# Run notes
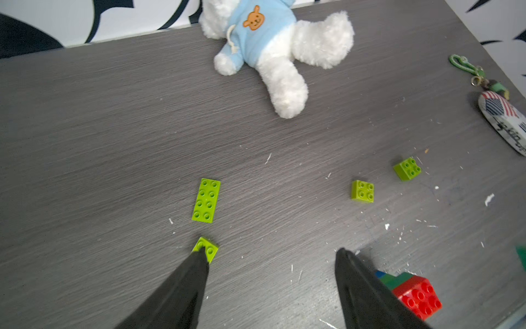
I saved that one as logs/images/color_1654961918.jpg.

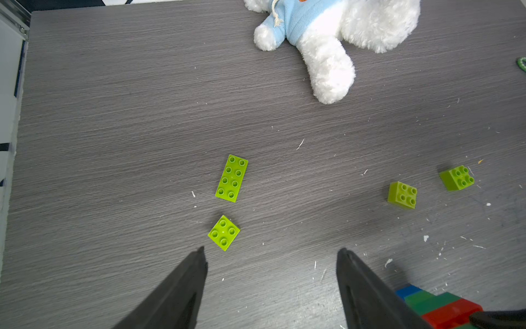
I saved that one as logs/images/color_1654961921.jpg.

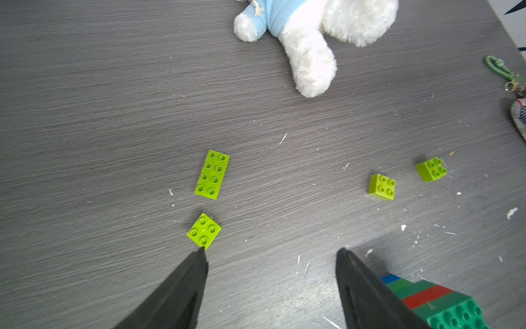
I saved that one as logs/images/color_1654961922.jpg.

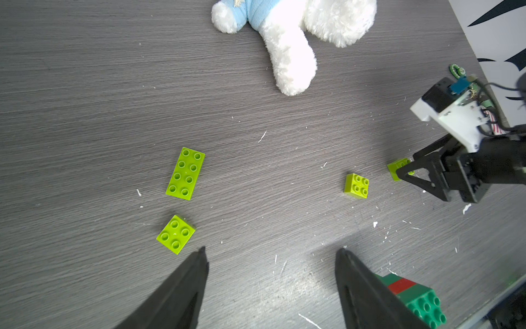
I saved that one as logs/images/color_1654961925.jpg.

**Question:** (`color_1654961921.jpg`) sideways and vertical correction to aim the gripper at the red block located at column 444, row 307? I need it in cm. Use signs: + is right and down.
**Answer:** (+20.1, +14.9)

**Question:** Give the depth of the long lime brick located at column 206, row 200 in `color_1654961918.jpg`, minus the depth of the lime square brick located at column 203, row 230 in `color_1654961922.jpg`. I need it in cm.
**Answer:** 6.0

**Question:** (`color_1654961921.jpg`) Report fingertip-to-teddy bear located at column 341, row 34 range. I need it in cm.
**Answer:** 35.9

